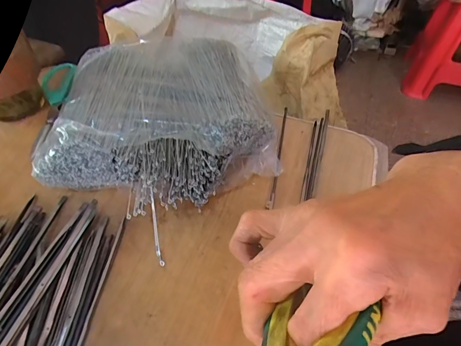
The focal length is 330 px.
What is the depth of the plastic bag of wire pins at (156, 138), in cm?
35.4
